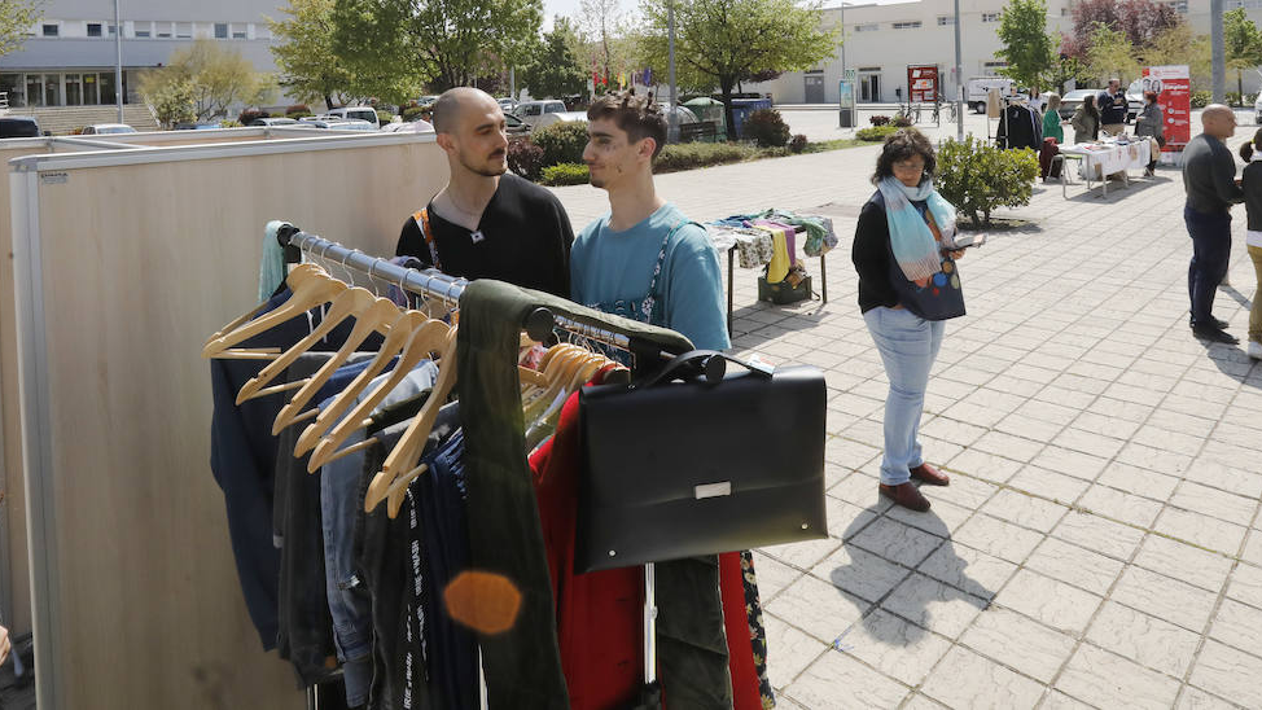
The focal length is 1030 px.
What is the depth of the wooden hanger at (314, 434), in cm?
195.9
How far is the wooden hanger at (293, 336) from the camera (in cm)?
221.1
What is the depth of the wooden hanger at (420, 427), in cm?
174.5
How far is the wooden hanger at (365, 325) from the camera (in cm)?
211.5
